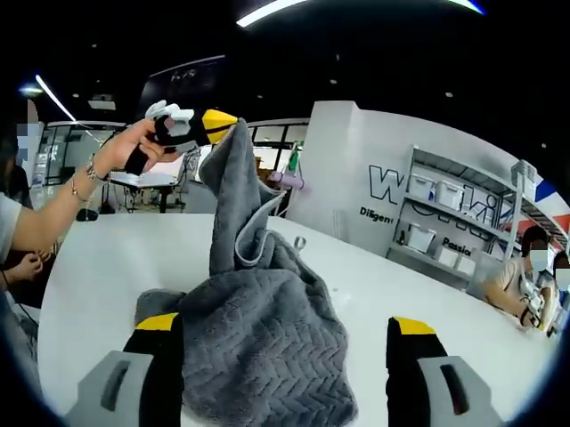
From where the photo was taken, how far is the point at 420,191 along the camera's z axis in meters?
1.685

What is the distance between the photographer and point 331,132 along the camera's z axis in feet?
9.520

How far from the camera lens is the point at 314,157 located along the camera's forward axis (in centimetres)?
309.3

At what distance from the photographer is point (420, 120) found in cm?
194.6

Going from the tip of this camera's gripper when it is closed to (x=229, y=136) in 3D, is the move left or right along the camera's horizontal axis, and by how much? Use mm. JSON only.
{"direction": "left", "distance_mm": 81}

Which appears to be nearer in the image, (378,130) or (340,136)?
(378,130)

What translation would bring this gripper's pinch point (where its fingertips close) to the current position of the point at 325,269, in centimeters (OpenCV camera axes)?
(11.7, 7.5, 45.2)

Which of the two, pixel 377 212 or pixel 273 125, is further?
pixel 273 125

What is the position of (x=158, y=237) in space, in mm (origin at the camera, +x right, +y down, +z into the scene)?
(-382, 29, 470)

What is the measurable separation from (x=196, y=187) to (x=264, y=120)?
307.7cm

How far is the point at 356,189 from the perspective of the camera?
2684mm

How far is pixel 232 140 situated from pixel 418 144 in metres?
2.957

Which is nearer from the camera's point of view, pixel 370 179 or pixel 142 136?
pixel 142 136

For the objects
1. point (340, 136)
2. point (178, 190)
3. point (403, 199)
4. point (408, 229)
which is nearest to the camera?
point (403, 199)

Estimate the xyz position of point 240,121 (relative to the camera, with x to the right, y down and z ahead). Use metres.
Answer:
(-0.061, -0.147, 0.222)

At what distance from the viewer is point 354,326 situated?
0.307m

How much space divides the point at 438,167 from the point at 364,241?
5.084 feet

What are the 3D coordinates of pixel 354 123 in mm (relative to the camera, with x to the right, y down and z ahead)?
(1166, -1787, 2667)

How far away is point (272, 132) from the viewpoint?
4552mm

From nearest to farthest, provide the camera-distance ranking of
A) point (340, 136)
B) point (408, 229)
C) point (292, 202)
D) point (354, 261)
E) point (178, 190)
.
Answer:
point (354, 261) < point (408, 229) < point (340, 136) < point (292, 202) < point (178, 190)

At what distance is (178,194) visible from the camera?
4254 mm

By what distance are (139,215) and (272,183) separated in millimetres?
2746

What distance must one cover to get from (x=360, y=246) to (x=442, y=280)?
136.4 centimetres

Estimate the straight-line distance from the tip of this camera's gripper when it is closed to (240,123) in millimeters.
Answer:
229

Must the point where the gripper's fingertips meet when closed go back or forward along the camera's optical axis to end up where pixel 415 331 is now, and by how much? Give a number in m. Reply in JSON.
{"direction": "back", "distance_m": 0.061}

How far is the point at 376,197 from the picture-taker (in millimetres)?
2497

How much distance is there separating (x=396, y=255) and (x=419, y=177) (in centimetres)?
106.4
